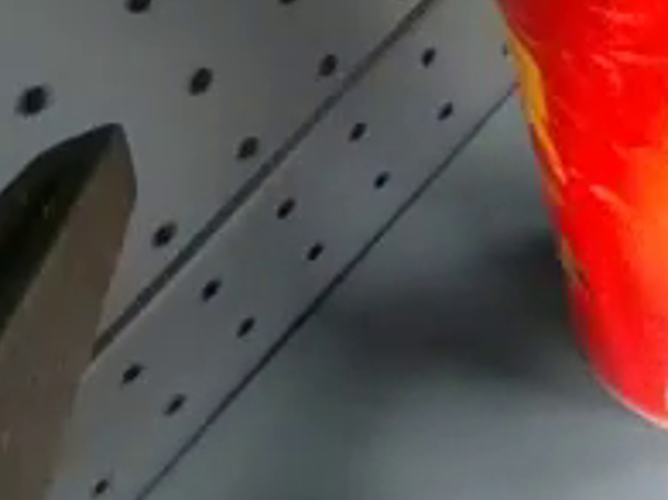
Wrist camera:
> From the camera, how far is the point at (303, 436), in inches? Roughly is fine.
11 inches
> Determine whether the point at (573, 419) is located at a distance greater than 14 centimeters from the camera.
yep
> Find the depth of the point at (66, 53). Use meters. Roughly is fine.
0.19 meters
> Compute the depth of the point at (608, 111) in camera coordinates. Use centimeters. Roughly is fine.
14 centimeters
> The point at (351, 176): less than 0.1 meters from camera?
nope
